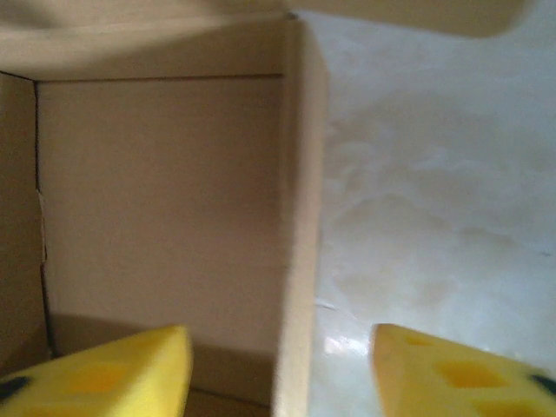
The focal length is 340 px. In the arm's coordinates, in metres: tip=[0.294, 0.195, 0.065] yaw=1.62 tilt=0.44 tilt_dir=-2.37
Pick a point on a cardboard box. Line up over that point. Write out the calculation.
Cardboard box: at (162, 122)
Where the gripper would land: (317, 280)
Offset right in the image ~ -0.070 m
Offset up in the image ~ 0.069 m
Image right, in the arm's axes = (cos(yaw), sin(yaw)) = (cos(1.62), sin(1.62)) = (-0.049, 0.999)
Image up, in the arm's axes = (-sin(yaw), cos(yaw)) = (-0.999, -0.049)
Move = offset right * image right + offset up * image up = -0.070 * (-0.049, 0.999) + 0.069 * (-0.999, -0.049) = (-0.066, -0.073) m
Goal = tip + move = (0.294, 0.195) + (-0.066, -0.073) = (0.228, 0.122) m
Length of the move = sqrt((-0.066)**2 + (-0.073)**2) = 0.098 m
Lined up before moving (within 0.02 m)? 0.098 >= 0.02, so no
